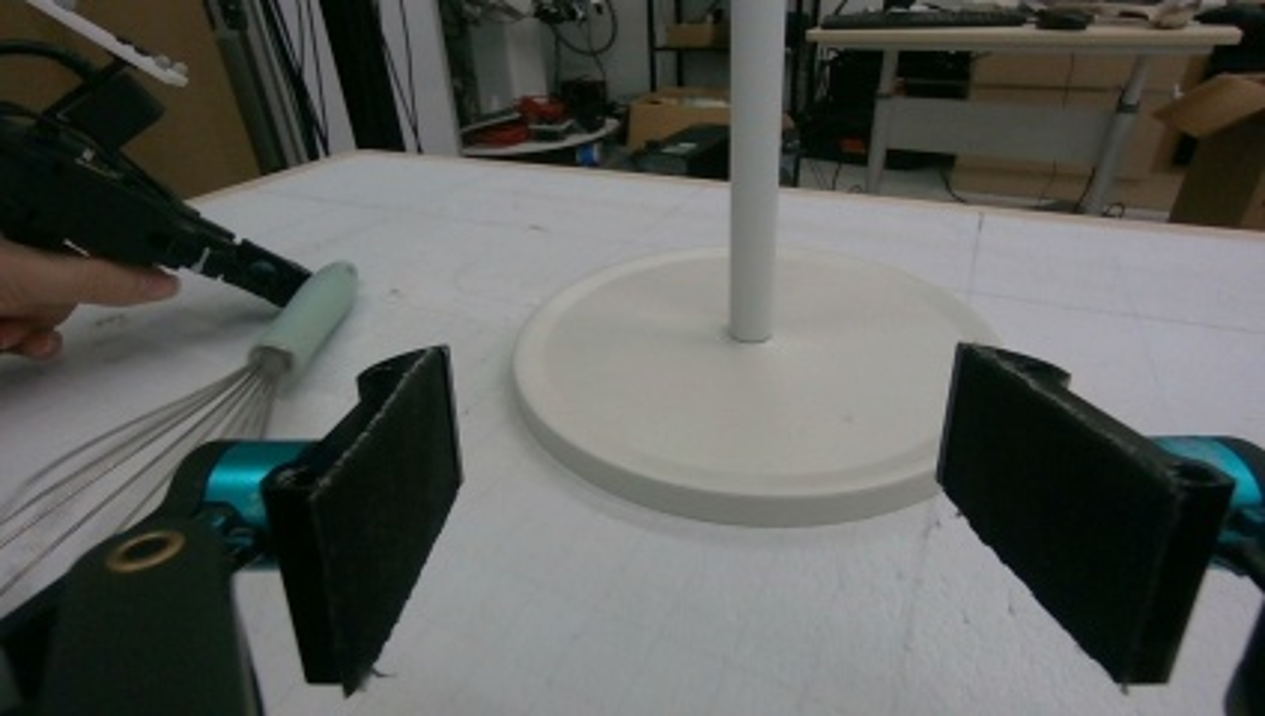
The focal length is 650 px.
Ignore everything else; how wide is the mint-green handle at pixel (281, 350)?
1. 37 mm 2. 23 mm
2.
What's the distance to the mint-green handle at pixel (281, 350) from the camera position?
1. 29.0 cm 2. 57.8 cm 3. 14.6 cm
1.
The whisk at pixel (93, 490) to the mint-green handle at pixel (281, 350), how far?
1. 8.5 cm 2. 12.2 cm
1.
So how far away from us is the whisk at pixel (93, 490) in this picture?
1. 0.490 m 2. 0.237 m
2.
